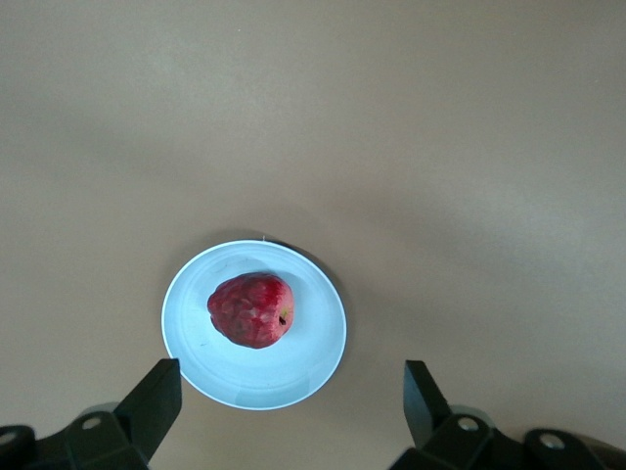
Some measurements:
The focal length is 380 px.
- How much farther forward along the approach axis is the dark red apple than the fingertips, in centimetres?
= 18.9
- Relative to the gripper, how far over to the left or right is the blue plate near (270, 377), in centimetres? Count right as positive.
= -4.3
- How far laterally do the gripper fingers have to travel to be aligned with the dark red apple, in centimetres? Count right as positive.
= -5.1
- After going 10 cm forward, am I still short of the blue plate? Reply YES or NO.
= YES
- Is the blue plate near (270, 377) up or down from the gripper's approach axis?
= down
